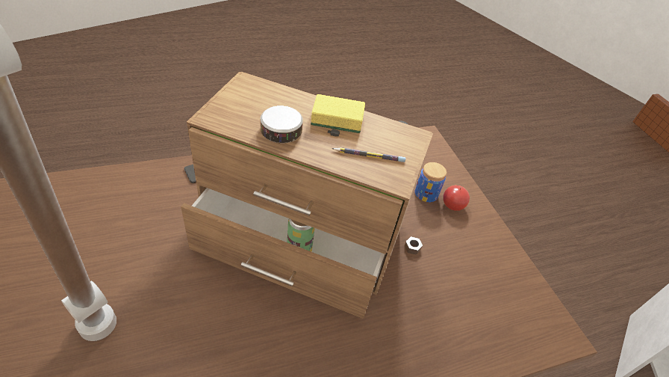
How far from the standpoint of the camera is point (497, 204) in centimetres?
265.9

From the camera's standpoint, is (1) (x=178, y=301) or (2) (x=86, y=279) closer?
(2) (x=86, y=279)

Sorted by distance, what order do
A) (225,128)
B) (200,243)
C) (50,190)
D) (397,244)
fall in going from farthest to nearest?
(397,244)
(200,243)
(225,128)
(50,190)

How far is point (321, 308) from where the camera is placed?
1032 millimetres

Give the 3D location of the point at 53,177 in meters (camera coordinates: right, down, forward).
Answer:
(-0.761, -0.029, 1.212)

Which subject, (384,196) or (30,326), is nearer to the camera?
(384,196)

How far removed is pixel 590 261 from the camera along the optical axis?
2436 mm

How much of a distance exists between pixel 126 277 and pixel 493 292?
878mm

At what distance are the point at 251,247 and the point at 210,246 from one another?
0.408 ft

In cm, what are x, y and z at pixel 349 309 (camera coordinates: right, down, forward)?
(3.3, 27.2, 101.1)

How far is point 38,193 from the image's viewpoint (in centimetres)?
56.0

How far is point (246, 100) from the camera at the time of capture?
980 mm

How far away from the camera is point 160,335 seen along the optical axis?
94.7 cm

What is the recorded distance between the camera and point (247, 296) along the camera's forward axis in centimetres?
103.2

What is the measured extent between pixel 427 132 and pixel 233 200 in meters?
0.56

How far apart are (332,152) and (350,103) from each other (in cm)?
13.1

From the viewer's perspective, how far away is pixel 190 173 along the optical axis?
1.27 metres
